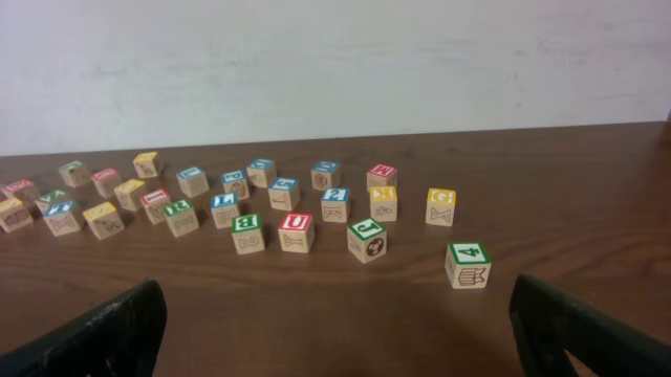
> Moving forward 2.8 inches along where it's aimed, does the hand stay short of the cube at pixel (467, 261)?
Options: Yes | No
Yes
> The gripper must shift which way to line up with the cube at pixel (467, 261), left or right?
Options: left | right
right
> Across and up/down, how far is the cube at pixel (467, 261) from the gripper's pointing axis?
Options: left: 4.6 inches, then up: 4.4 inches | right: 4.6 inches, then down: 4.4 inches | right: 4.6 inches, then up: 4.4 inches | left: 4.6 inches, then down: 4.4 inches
right: 4.6 inches, then down: 4.4 inches
